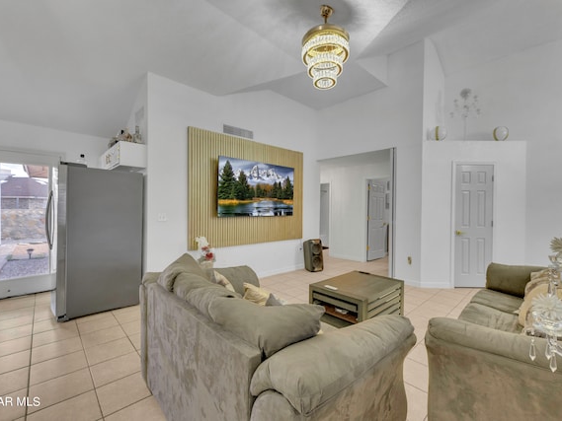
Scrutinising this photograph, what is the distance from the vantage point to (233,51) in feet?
10.6

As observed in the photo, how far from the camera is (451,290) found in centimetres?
392

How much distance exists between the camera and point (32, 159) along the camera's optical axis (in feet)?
12.4

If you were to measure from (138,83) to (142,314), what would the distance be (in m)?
3.19

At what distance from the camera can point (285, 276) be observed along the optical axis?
188 inches

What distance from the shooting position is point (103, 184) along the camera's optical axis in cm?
317

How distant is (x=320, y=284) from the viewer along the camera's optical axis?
2572 mm

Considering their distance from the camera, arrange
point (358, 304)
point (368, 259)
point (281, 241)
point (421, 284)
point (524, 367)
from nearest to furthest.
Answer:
point (524, 367), point (358, 304), point (421, 284), point (281, 241), point (368, 259)

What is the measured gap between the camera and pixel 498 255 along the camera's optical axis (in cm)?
397

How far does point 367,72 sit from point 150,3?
122 inches

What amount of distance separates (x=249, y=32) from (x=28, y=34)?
2.24 metres

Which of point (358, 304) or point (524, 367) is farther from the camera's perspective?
point (358, 304)

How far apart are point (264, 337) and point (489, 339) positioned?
1056mm

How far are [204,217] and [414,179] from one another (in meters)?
3.44

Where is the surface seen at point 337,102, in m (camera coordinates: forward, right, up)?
(5.18, 1.16, 2.22)

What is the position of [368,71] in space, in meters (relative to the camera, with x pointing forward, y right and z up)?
(4.06, 1.42, 2.24)

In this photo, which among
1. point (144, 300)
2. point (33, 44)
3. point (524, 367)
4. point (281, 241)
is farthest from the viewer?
point (281, 241)

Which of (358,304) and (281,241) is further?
(281,241)

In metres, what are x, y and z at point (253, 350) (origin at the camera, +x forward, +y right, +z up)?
(0.92, -0.10, -0.50)

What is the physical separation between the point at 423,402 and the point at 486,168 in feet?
12.7

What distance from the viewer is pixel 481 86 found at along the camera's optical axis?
4401 mm

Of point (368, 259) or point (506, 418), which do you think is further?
point (368, 259)

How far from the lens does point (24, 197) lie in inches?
146
